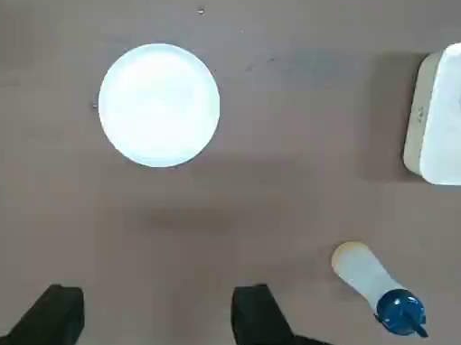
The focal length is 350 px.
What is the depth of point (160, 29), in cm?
52.2
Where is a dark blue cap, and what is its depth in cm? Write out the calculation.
Position in the image: (401, 315)
Edge pixels: (402, 289), (402, 335)
Apparent size = 335 - 289 = 46 px
True size: about 6.2 cm
Depth = focal length * true size / apparent size = 350 * 6.2 / 46 = 47.2 cm
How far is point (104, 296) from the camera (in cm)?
63.3
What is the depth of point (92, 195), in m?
0.586
